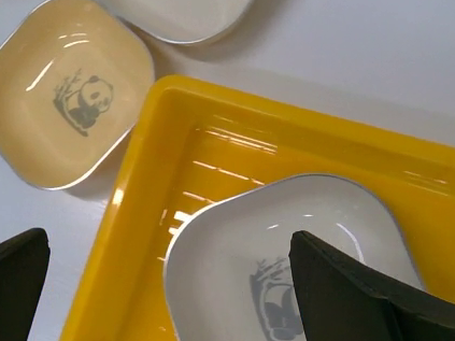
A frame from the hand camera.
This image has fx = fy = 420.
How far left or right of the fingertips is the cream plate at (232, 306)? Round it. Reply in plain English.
To be in line with the cream plate at (232, 306), the fingertips should slide 4 centimetres to the right.
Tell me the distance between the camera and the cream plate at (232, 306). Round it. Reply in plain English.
Along the camera's viewing axis, the cream plate at (232, 306) is 27 centimetres out.
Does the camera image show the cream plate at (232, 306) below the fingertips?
Yes.
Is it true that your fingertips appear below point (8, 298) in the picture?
No.
